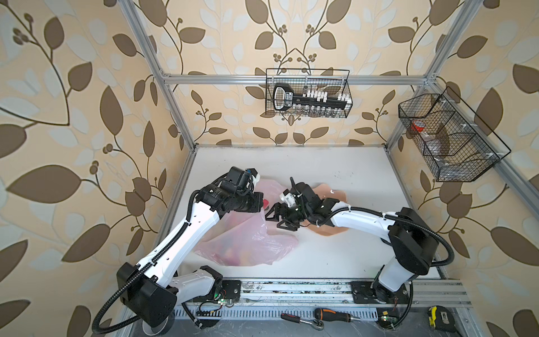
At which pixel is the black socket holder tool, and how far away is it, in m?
(284, 97), 0.852 m
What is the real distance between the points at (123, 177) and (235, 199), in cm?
47.3
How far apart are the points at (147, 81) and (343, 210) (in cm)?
92.2
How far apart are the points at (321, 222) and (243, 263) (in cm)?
35.9
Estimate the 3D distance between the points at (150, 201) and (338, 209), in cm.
77.3
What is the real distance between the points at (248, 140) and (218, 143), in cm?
18.5
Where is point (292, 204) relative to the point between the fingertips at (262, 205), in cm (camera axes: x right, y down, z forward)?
11.4, -0.2, 2.2
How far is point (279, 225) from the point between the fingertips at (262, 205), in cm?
12.5
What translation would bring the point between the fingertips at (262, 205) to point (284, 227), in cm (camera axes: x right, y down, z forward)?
8.1, 9.2, 4.1
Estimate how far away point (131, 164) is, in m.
0.788
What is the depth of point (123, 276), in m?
0.391
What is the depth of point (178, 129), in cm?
113.2
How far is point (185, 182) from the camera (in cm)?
109.8
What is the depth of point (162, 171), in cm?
98.6
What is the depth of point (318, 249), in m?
0.827
